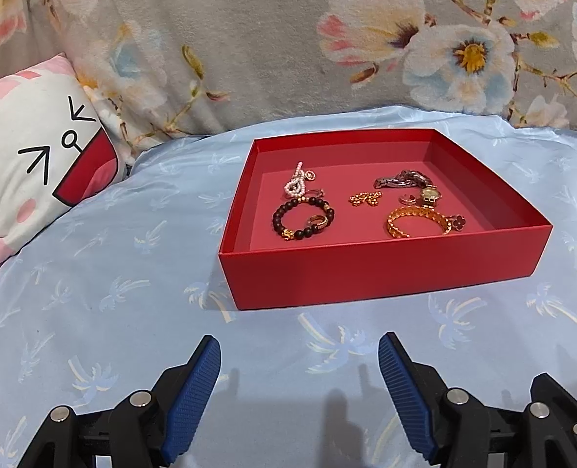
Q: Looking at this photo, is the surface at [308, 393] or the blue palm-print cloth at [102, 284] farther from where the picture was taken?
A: The blue palm-print cloth at [102, 284].
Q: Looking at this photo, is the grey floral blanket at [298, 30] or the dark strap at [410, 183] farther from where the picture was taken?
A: The grey floral blanket.
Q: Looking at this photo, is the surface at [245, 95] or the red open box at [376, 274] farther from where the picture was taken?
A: The surface at [245, 95].
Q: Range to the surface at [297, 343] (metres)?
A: 0.172 metres.
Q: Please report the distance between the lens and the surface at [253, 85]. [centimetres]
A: 47.7 centimetres.
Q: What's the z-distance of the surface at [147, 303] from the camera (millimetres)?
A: 215 millimetres.
